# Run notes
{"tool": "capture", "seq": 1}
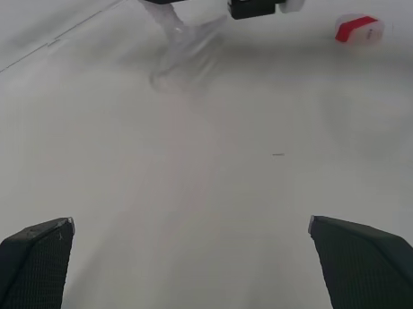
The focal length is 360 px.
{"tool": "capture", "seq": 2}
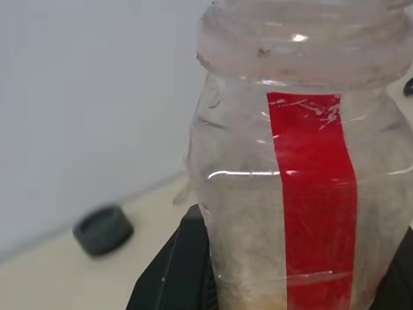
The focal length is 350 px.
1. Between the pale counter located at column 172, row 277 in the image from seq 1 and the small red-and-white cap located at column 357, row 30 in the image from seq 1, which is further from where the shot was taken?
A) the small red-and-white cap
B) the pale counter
A)
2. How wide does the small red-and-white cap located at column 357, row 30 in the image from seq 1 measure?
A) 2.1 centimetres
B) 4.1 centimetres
B)
